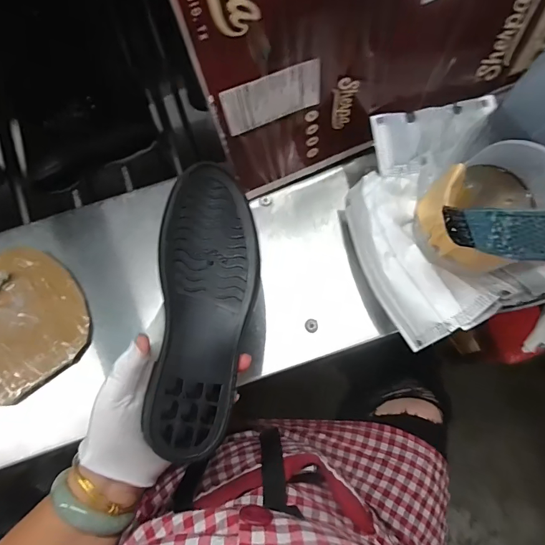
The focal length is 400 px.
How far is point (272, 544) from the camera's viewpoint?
0.794ft

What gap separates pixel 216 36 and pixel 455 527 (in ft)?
3.871

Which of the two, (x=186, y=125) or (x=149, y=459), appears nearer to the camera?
(x=149, y=459)

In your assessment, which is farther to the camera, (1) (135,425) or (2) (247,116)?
(2) (247,116)

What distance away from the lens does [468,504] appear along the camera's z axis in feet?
3.207

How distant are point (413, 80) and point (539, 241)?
0.187 meters

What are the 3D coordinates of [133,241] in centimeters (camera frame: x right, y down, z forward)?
(-15.7, -3.1, 46.1)

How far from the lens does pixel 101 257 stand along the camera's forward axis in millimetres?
443

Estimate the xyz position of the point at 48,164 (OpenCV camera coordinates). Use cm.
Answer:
(-25.0, -11.7, 46.7)

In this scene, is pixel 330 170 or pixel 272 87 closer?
pixel 272 87

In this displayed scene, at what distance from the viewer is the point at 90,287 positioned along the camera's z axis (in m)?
0.438

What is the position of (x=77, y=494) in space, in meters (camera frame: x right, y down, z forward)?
(-0.150, 0.171, 0.291)

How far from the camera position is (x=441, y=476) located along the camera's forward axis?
1.580ft

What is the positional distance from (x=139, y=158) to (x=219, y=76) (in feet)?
0.722

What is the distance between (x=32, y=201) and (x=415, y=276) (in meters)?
0.424

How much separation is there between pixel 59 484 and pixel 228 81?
1.096ft

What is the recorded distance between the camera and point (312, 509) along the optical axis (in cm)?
36.4

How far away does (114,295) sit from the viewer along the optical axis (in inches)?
18.02

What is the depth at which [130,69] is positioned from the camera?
508mm

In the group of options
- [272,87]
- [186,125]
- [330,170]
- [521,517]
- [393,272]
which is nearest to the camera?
[272,87]

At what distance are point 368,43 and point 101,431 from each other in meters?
0.355

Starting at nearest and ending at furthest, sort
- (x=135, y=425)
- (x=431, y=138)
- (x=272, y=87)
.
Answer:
(x=135, y=425), (x=272, y=87), (x=431, y=138)

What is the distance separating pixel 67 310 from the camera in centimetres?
40.7
